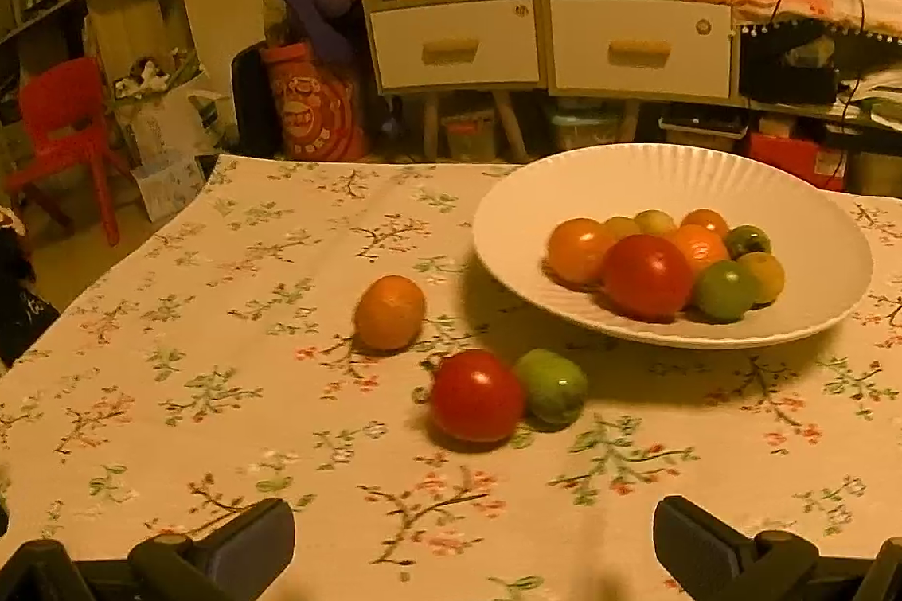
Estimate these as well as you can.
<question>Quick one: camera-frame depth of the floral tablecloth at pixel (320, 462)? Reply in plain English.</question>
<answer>The floral tablecloth at pixel (320, 462) sits 24.2 centimetres from the camera.</answer>
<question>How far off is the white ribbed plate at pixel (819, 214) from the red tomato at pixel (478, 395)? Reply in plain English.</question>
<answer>The 3D distance between the red tomato at pixel (478, 395) and the white ribbed plate at pixel (819, 214) comes to 22.7 centimetres.</answer>
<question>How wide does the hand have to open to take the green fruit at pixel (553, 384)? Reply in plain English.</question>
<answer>To fit around the green fruit at pixel (553, 384), the fingers should spread 2.6 centimetres.</answer>
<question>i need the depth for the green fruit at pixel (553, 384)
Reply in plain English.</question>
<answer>In this image, the depth of the green fruit at pixel (553, 384) is roughly 23.3 centimetres.</answer>
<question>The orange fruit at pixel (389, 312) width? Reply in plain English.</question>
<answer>The breadth of the orange fruit at pixel (389, 312) is about 3.5 centimetres.</answer>
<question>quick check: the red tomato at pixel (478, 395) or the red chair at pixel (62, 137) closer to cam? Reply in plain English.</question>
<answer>Between the red chair at pixel (62, 137) and the red tomato at pixel (478, 395), the nearer to the camera turns out to be the red tomato.</answer>
